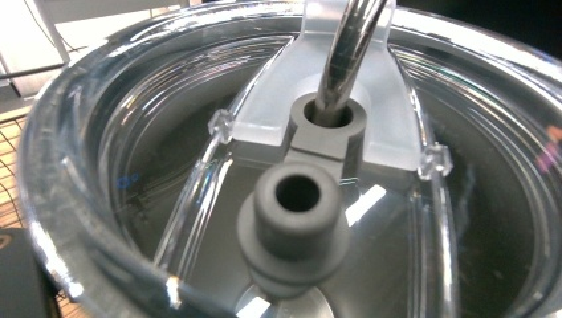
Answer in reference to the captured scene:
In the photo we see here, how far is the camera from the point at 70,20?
4.849 feet

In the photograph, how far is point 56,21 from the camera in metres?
1.436

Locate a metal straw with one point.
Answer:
[347, 45]

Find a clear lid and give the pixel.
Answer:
(133,133)
